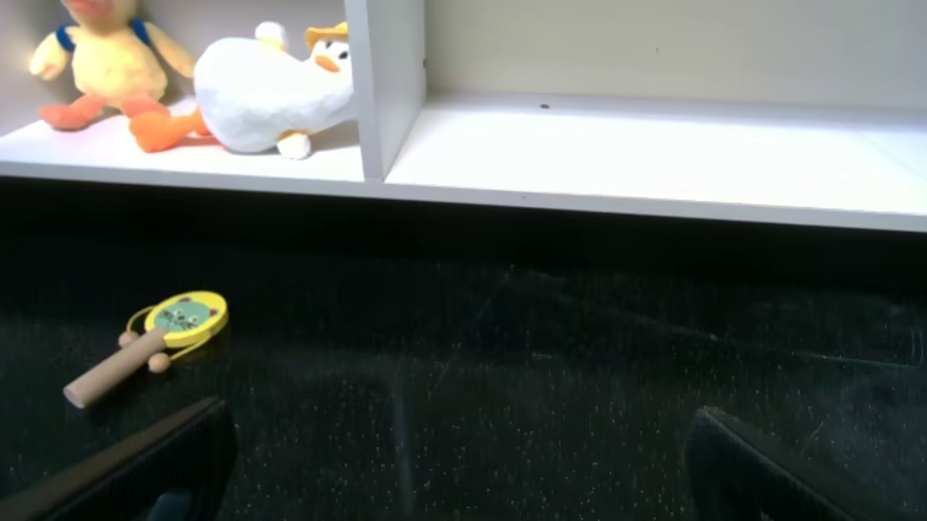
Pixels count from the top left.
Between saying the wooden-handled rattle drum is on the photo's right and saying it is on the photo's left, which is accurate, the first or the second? The second
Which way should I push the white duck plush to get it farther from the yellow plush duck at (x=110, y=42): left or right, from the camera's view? Right
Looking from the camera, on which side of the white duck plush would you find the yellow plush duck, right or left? Left
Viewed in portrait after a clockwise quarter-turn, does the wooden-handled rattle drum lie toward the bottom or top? Top
